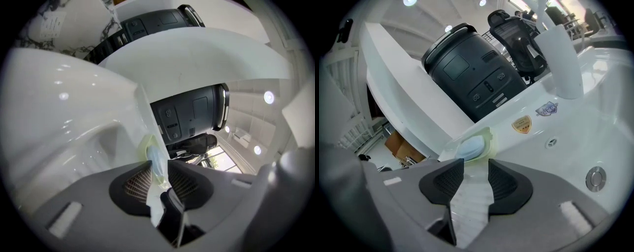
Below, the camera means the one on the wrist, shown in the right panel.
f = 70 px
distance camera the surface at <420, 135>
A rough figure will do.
0.34m
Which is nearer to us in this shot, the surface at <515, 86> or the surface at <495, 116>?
the surface at <495, 116>
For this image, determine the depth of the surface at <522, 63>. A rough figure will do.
0.60m
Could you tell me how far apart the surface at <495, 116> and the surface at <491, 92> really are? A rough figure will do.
0.36m
